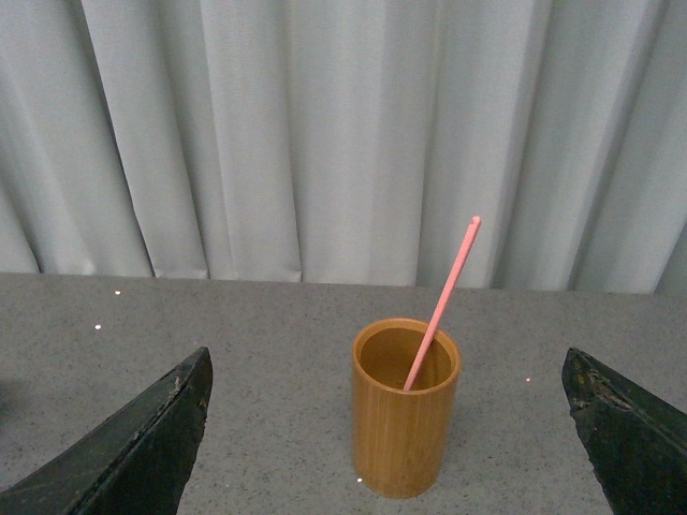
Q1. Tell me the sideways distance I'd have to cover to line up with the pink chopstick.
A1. 90 mm to the right.

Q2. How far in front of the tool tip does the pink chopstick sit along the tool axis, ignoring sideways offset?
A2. ~219 mm.

